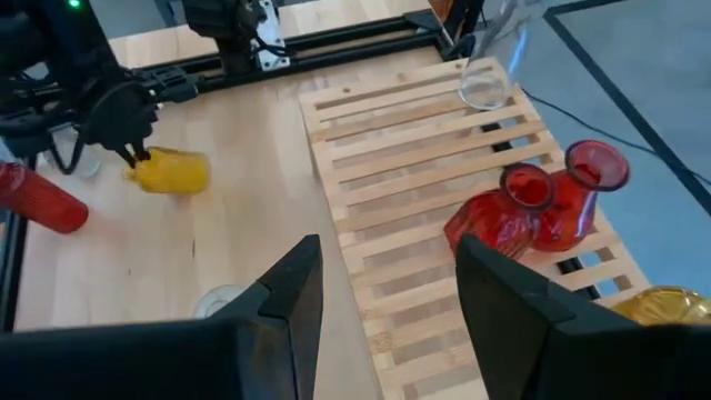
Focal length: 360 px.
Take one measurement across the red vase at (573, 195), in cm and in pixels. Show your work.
Actual size ≈ 10.1 cm
Opposite edges: (534, 248), (612, 146)
Size in the image = √((612 - 534)² + (248 - 146)²) = 128 px
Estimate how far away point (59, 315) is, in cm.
46.8
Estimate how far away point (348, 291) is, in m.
0.482
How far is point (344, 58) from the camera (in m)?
0.662
